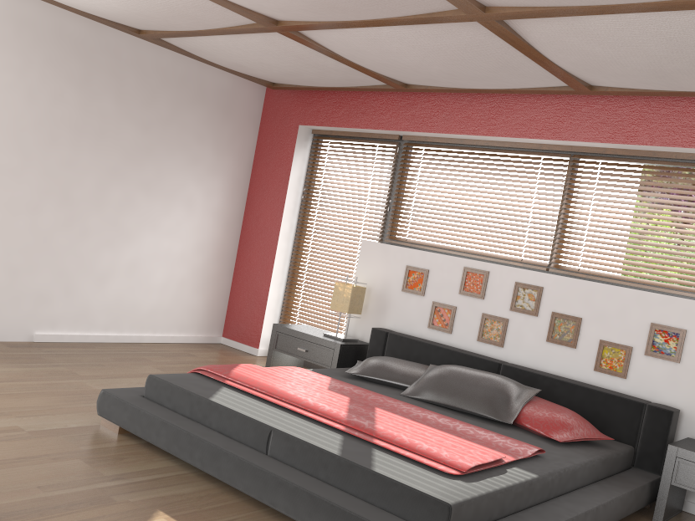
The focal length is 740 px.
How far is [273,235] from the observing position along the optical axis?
6673 millimetres

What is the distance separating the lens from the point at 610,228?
5004 millimetres

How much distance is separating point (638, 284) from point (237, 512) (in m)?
3.08

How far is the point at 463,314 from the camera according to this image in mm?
5309

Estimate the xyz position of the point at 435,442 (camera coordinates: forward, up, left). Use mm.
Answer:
(3330, -817, -393)

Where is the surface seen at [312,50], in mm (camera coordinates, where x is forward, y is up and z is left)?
(4924, 1389, 234)

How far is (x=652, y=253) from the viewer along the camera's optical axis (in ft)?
15.9

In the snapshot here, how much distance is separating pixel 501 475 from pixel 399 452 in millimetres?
449

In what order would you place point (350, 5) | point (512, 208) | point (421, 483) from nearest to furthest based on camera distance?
point (421, 483)
point (350, 5)
point (512, 208)

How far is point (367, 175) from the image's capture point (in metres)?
6.29

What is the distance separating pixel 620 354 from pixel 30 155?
4211mm

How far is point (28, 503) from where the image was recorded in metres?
2.72

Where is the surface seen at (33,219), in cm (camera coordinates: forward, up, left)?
(533, 30, 229)

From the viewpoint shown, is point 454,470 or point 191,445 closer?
point 454,470

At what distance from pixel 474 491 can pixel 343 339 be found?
8.97 ft

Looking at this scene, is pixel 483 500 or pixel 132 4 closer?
pixel 483 500

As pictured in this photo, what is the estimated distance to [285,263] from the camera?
6.75m

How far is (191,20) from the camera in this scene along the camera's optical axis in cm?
461

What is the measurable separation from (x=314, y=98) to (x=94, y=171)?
6.61 feet

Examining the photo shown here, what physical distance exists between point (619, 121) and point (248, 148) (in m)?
3.32

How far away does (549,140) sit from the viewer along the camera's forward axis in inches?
203

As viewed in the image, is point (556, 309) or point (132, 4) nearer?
point (132, 4)

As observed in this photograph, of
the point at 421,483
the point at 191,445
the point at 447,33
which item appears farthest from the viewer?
the point at 447,33
